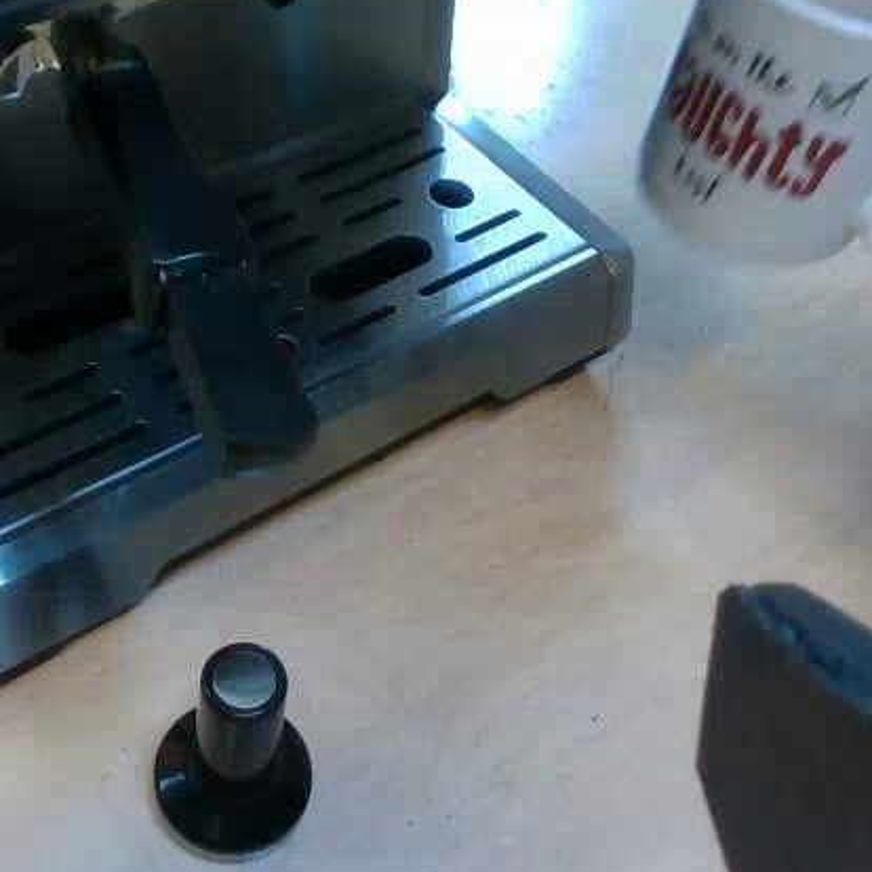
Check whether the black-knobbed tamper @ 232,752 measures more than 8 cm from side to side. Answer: No
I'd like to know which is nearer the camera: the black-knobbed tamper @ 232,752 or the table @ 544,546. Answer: The black-knobbed tamper
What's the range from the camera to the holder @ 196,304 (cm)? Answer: 27.1 cm
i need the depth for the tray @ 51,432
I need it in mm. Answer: 420 mm
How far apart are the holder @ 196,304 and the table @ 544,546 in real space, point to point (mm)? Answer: 248 mm
